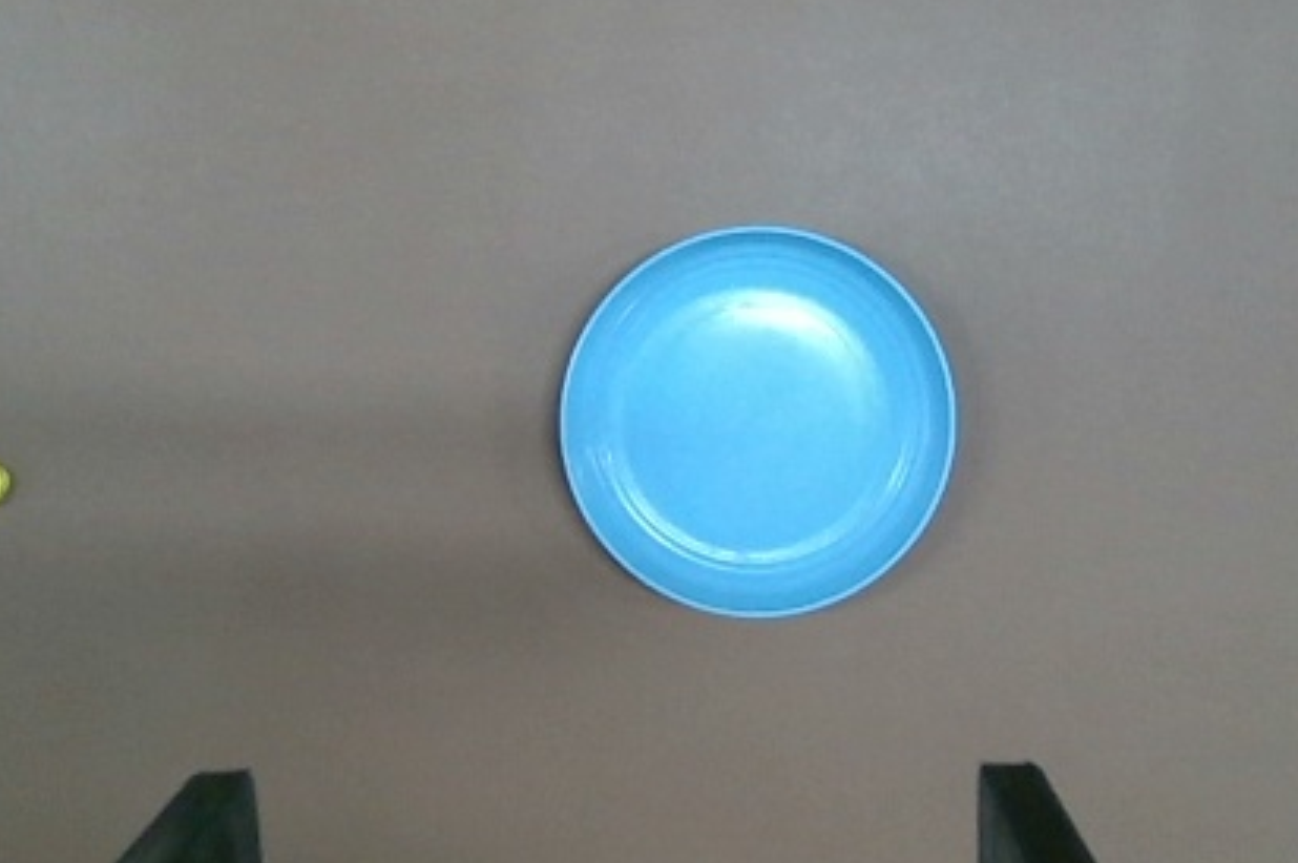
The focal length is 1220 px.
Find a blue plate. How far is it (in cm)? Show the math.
Location: (757, 420)
Edges: (559, 422), (956, 422)
Apparent size = 956 - 559 = 397 px
Physical size ≈ 19.8 cm
Depth = focal length · physical size / apparent size = 1220 · 19.8 / 397 = 60.8 cm
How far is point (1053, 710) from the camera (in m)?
0.641
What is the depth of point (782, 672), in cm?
64.2
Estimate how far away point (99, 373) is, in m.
0.633
